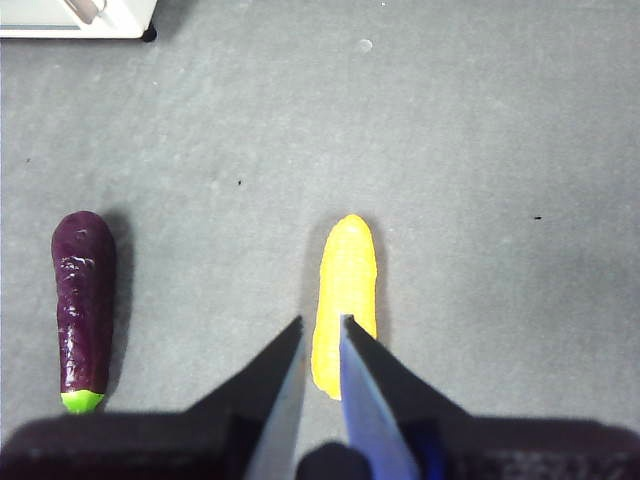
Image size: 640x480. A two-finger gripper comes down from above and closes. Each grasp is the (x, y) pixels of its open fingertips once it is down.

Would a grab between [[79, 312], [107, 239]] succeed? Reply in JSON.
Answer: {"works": false, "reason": "too_narrow"}

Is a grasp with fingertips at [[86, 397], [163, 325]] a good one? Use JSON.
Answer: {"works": false, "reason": "finger_hits_object"}

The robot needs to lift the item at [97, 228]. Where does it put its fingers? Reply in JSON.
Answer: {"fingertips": [[56, 347], [135, 285]]}

